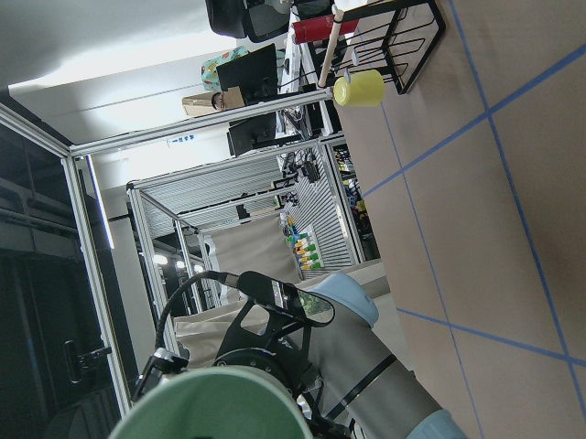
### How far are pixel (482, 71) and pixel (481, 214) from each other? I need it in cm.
25.4 cm

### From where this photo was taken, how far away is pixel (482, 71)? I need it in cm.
65.9 cm

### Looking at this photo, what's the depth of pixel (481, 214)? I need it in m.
0.772 m

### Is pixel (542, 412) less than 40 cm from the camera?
No

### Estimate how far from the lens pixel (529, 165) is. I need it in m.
0.614 m

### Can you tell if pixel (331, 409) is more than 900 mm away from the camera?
No

